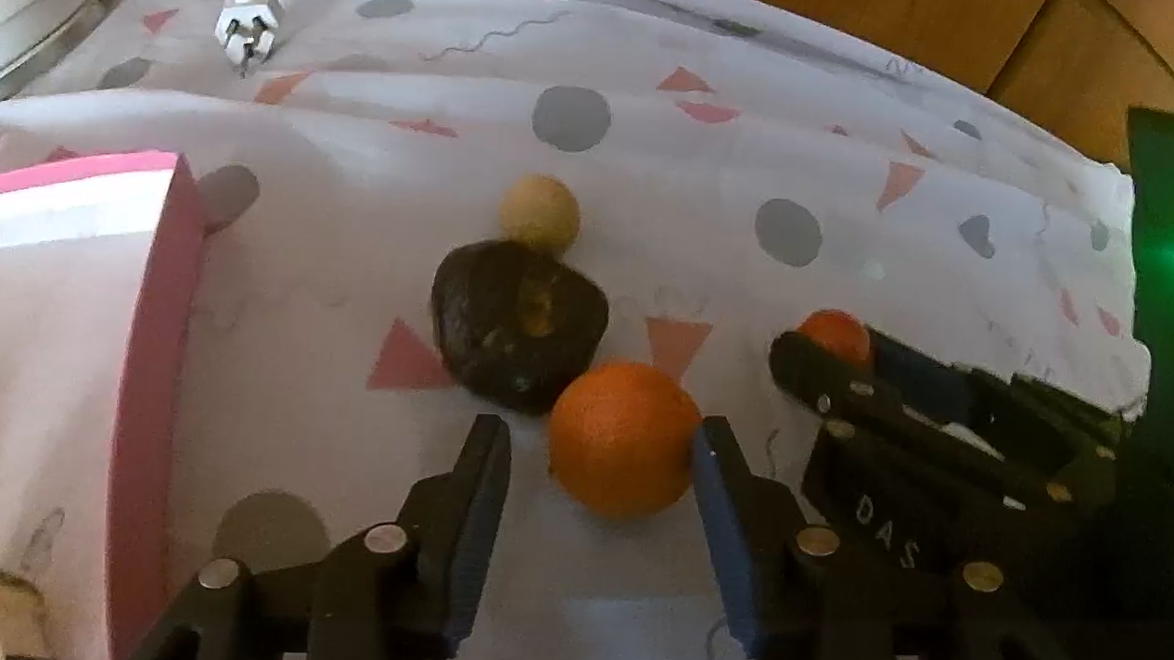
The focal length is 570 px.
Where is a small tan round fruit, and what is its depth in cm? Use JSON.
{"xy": [538, 209], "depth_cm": 17.7}
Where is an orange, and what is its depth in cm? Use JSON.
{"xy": [620, 430], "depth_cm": 11.9}
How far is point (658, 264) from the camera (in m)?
0.202
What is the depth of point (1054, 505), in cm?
8.5
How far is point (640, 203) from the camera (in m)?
0.217
